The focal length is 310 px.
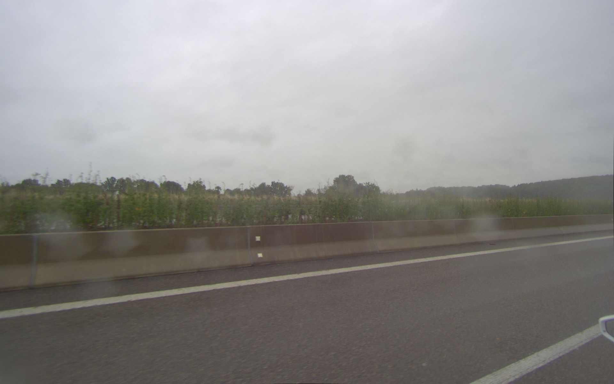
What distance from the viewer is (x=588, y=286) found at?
209 inches

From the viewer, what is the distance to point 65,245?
5.21m

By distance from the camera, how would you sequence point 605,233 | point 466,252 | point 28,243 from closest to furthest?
1. point 28,243
2. point 466,252
3. point 605,233

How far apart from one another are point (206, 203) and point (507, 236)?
10.8 meters

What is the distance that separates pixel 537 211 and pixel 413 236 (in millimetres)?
8878

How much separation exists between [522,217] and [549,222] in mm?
2497

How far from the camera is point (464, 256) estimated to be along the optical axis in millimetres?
7881

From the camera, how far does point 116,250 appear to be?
5.53 metres

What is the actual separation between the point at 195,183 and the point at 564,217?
1586cm

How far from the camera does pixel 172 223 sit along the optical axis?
21.1ft

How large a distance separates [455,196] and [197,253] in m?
9.64

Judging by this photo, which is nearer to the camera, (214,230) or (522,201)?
(214,230)

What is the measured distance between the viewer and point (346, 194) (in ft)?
30.6

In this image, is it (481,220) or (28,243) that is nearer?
(28,243)

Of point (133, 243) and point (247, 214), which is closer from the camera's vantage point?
point (133, 243)

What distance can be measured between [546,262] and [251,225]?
21.8ft

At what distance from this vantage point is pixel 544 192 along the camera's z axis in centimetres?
1543

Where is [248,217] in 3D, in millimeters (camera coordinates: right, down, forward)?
(-1403, 506, 7327)

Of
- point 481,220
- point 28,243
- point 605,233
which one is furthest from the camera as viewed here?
point 605,233

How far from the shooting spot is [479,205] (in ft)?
38.9

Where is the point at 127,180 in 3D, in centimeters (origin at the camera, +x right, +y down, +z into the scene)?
(-390, -29, 676)

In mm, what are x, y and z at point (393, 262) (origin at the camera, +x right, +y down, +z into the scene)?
(1884, 1477, 7054)

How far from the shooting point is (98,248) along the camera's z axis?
5423 mm
